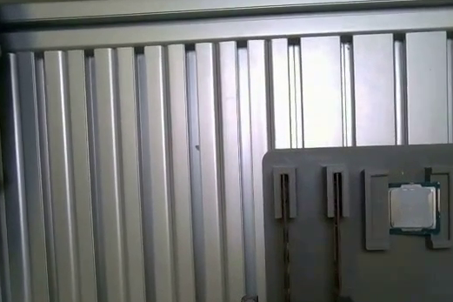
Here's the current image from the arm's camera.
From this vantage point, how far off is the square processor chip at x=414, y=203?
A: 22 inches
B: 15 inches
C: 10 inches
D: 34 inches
C
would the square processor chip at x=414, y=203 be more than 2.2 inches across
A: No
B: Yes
A
